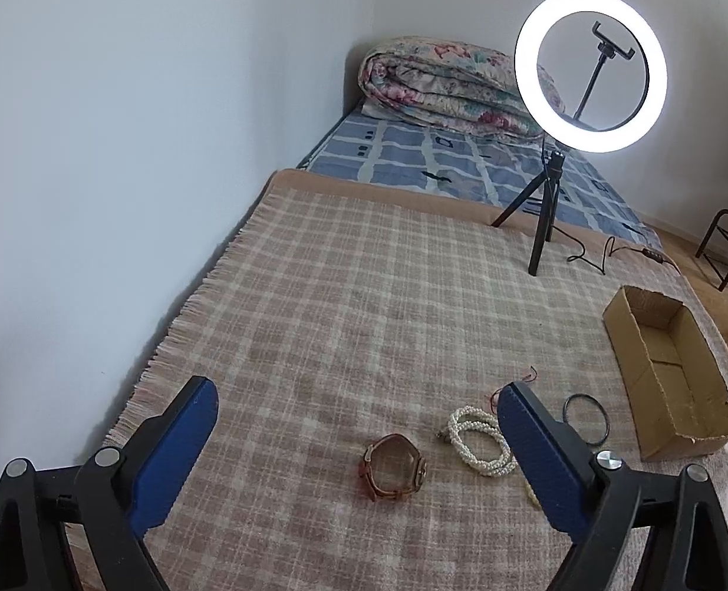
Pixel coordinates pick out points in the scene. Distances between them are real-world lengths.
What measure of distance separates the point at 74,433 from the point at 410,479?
315 millimetres

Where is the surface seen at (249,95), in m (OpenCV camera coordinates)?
(-0.172, -0.303, 0.471)

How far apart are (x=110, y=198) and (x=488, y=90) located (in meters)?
1.199

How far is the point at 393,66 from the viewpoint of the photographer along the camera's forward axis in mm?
1029

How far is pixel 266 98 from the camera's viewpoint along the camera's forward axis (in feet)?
1.746

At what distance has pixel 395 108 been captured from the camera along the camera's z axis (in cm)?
112.7

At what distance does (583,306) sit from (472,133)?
0.893m

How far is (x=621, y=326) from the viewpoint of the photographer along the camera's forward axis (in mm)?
414

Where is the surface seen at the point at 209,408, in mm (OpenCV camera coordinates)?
(-47, 35, 100)

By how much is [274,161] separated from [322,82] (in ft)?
1.138

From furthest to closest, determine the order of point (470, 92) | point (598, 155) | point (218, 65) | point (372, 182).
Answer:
point (598, 155) > point (470, 92) > point (372, 182) > point (218, 65)

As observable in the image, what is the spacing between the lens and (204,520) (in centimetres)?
23.9

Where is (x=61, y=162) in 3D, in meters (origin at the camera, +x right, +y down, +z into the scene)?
(-0.227, -0.097, 0.187)

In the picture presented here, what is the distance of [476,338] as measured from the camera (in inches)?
16.96

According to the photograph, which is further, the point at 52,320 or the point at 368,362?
the point at 368,362

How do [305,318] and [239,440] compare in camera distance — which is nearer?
[239,440]

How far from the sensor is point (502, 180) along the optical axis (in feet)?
2.911

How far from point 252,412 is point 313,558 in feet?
0.490

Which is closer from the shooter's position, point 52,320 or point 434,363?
point 52,320

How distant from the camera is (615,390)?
376 millimetres

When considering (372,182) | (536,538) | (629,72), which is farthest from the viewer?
(629,72)

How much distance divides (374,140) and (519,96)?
1.817ft

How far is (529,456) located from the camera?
0.085 m
